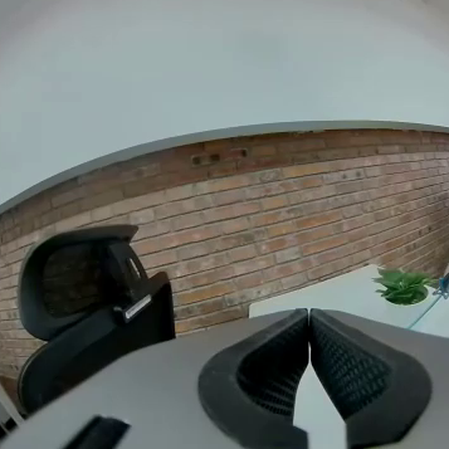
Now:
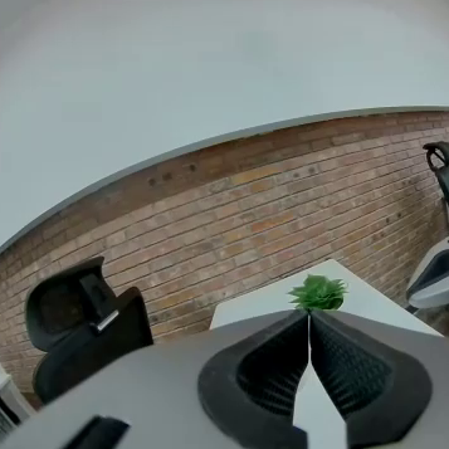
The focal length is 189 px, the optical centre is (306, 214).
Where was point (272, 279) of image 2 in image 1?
[311, 281]
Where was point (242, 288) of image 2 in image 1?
[279, 288]
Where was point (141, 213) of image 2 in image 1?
[178, 192]
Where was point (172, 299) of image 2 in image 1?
[198, 294]
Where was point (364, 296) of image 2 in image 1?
hidden
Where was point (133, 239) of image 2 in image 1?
[164, 220]
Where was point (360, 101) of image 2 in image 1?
[406, 115]
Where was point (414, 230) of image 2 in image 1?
[441, 245]
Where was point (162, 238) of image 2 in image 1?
[199, 223]
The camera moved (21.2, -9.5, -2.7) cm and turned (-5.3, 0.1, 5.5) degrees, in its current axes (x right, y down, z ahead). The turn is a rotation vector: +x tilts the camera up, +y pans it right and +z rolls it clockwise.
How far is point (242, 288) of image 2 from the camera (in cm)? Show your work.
Match in image 1: (279, 288)
Lens distortion: too large to triangulate
Depth: about 84.2 cm
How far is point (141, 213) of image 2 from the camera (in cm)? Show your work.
Match in image 1: (178, 192)
Lens distortion: too large to triangulate
Depth: about 68.2 cm
